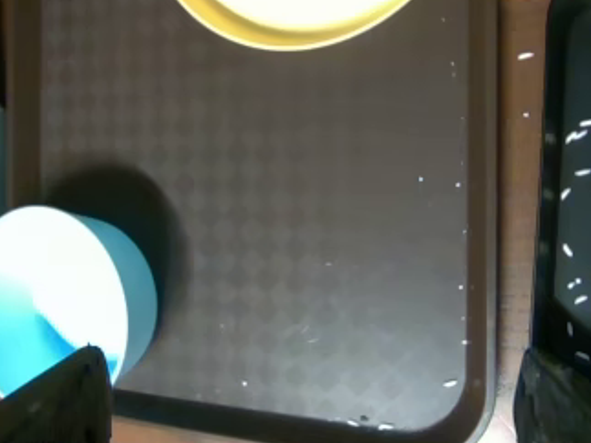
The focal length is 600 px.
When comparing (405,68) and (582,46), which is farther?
(405,68)

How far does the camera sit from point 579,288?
276 mm

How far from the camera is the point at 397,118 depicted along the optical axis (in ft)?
0.990

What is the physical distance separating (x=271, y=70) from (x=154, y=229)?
0.119m

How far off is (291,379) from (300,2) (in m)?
0.206

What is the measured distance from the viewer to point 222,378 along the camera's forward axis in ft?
1.151

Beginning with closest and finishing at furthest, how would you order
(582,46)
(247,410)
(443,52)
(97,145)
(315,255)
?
(582,46)
(443,52)
(315,255)
(247,410)
(97,145)

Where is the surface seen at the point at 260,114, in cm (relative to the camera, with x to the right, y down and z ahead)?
(-1.9, -6.0, 33.0)

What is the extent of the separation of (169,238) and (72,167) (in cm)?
8.4

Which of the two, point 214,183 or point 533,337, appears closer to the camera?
point 533,337

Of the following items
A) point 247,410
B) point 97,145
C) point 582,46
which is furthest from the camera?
point 97,145

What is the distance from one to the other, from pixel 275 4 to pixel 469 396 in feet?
0.747

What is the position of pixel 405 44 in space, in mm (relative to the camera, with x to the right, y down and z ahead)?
(56, -90, 298)

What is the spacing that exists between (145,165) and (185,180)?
30mm

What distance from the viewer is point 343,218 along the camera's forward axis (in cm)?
31.7

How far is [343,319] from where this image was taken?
0.321 m

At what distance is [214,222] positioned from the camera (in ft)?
1.133

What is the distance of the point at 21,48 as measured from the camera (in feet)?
1.268

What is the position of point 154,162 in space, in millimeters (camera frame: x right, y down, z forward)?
(-85, -36, 358)

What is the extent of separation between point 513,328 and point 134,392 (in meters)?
0.228

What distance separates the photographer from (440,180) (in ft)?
0.972

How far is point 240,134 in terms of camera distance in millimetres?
335
